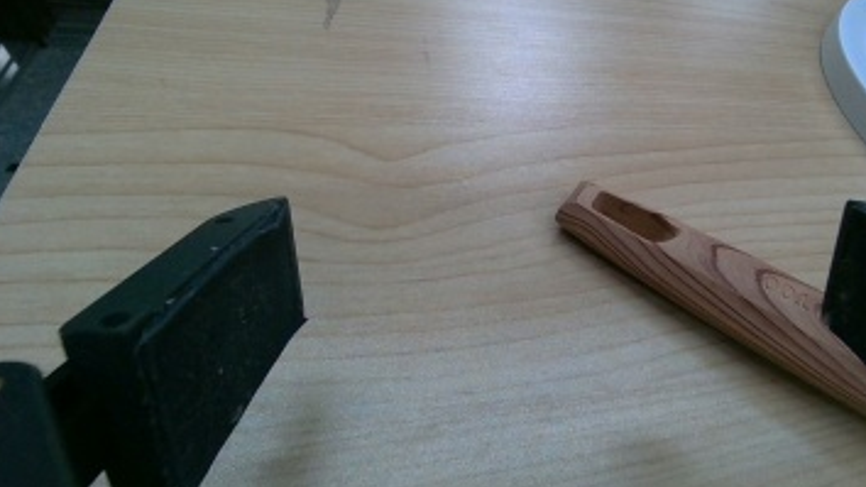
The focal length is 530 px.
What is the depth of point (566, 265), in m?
0.143
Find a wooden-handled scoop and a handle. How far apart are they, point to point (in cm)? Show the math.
Wooden-handled scoop: at (788, 319), depth ≈ 12.5 cm
Handle: at (717, 282), depth ≈ 13.2 cm
Offset in the image plane ≈ 1.6 cm
Depth offset = 13.2 - 12.5 = 0.7 cm
Total distance = √(offset in the image plane² + depth offset²) = √(1.6² + 0.7²) = 1.7 cm
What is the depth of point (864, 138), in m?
0.201
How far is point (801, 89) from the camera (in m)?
0.219
